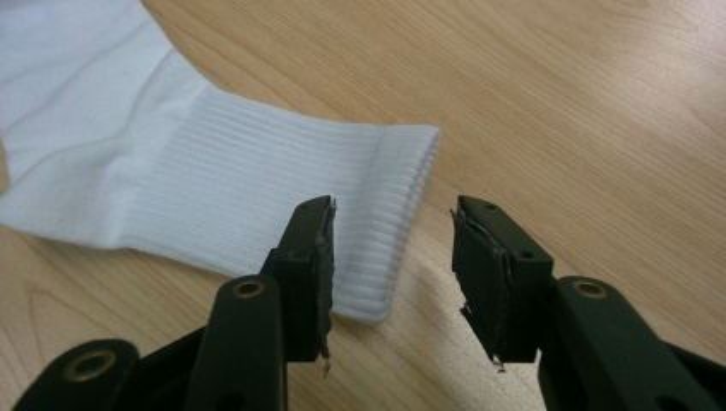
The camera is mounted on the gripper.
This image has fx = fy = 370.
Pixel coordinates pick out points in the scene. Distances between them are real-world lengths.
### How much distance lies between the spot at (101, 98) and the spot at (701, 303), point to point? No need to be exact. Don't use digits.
twenty-four centimetres

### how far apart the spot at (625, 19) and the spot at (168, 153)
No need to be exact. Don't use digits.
twenty-two centimetres

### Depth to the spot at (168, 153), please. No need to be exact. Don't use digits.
fourteen centimetres

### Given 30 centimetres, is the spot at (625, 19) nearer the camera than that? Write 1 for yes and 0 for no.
1

